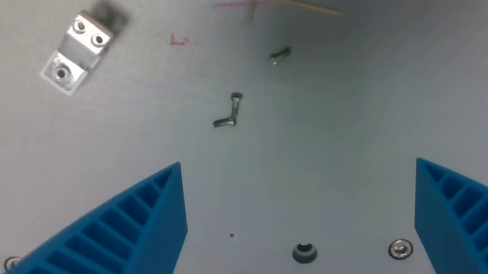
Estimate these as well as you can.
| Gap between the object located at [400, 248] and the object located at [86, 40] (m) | 0.237 |
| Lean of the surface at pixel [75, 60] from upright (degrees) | 77 |
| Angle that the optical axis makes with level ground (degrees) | 67 |
